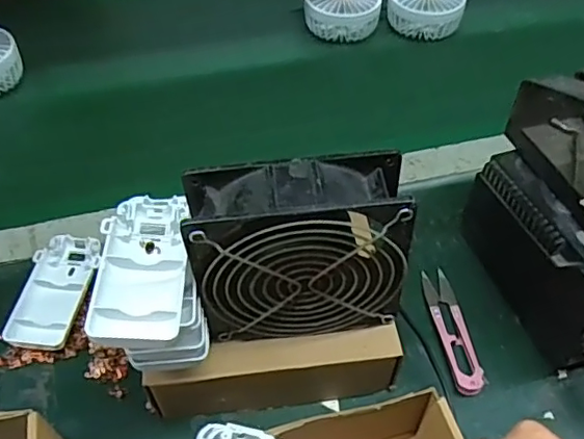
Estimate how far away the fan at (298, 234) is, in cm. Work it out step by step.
Edges: (181, 229), (413, 229)
Actual size: about 13.5 cm
Size in pixels = 413 - 181 = 232 px
Focal length: about 580 px
Distance = focal length * actual size / size in pixels = 580 * 13.5 / 232 = 33.8 cm
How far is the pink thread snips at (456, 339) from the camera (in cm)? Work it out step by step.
Edges: (437, 270), (479, 392)
Actual size: about 9.6 cm
Size in pixels = sqrt((479 - 437)^2 + (392 - 270)^2) = 129 px
Distance = focal length * actual size / size in pixels = 580 * 9.6 / 129 = 43.2 cm
